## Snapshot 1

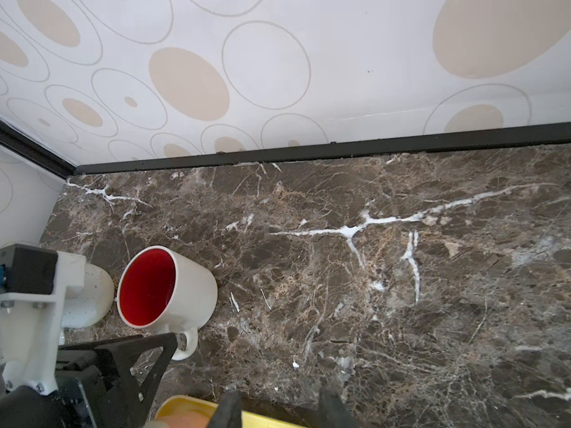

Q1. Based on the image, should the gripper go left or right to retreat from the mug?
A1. right

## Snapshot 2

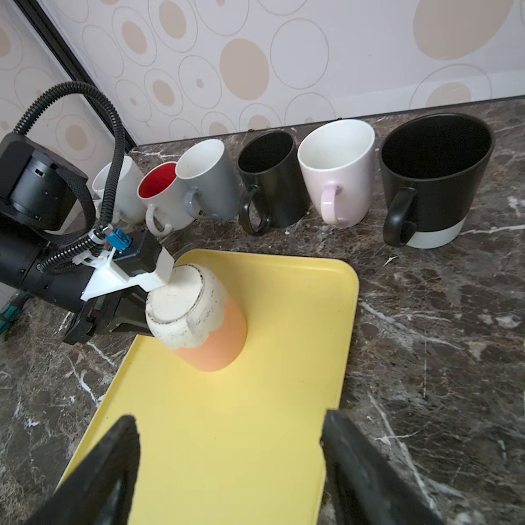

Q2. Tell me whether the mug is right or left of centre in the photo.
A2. right

